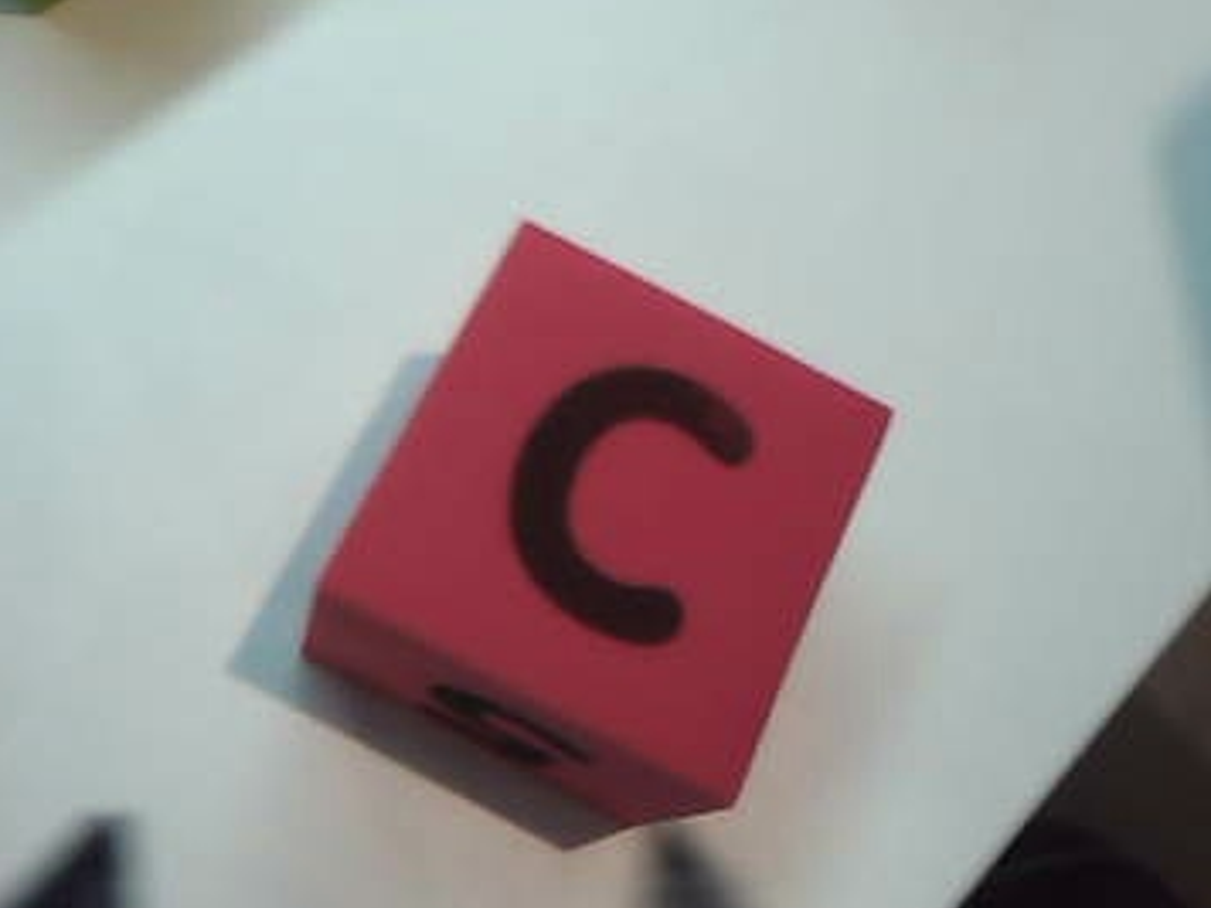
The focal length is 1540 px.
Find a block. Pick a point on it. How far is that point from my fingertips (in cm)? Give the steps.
Where the fingertips would meet: pixel (385, 878), depth ≈ 9.5 cm
Block: pixel (579, 562), depth ≈ 17.0 cm
Forward = object depth − fingertip depth = 17.0 − 9.5 = 7.5 cm
Right of the fingertips ≈ 1.4 cm
Down from the fingertips ≈ -0.4 cm
Straight-line distance = √(forward² + right² + down²) = √(7.5² + 1.4² + (-0.4)²) = 7.6 cm
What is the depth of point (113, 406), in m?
0.219
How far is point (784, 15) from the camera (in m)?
0.264
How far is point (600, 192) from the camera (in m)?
0.245
